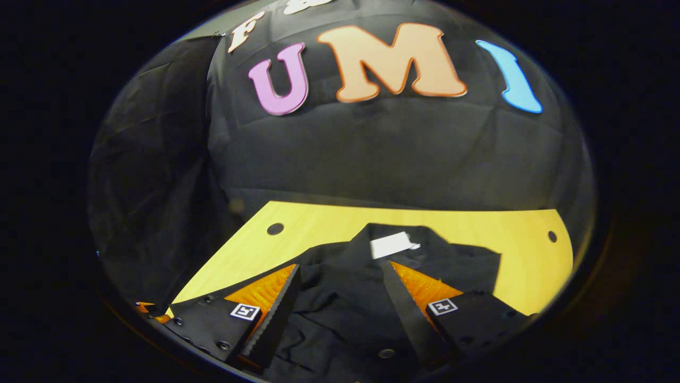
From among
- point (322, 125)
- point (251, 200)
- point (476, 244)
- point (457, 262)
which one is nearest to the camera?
point (457, 262)

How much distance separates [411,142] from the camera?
15.56 inches

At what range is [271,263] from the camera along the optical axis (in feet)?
1.14

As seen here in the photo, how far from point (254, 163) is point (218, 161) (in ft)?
0.91

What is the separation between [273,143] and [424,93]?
0.51 metres

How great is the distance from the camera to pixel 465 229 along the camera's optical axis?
13.13 inches

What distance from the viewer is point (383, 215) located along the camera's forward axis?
17.63 inches

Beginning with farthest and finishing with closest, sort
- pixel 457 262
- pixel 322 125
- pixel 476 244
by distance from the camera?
pixel 322 125, pixel 476 244, pixel 457 262

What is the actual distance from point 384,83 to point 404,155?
23.0 centimetres

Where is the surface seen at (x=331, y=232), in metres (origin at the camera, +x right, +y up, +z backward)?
(-0.008, -0.064, -0.417)

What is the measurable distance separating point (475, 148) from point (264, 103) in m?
0.68

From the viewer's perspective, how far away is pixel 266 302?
8.5 centimetres

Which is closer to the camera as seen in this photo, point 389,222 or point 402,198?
point 389,222

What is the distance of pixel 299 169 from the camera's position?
584mm

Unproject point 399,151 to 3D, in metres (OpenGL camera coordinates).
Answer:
(0.171, 0.171, -0.426)

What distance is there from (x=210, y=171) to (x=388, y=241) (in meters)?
0.94

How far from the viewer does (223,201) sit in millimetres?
784

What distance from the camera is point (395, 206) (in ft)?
1.73

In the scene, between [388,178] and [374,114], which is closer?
[374,114]

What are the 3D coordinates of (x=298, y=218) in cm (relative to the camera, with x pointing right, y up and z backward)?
(-10.6, -3.4, -49.7)

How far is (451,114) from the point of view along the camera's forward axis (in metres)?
0.30

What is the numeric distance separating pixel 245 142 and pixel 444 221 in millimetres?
753
